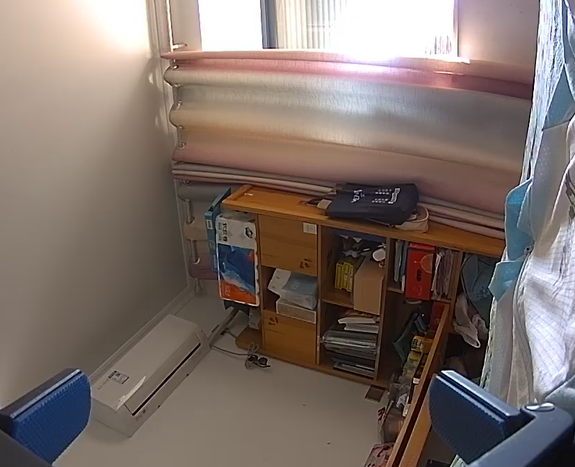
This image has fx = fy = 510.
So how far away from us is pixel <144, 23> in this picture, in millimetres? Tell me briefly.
The camera sees pixel <144, 23> at a depth of 2663 millimetres.
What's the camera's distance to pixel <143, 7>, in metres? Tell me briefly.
The depth of pixel <143, 7> is 2.625 metres.
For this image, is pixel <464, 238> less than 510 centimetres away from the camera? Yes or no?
yes
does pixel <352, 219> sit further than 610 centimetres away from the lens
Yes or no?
no
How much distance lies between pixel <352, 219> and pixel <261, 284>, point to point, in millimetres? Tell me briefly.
Going straight from pixel <352, 219> to pixel <261, 284> covers 692 millimetres.
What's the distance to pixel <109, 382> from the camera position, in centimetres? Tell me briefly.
The estimated depth of pixel <109, 382> from the camera is 261.0 centimetres.
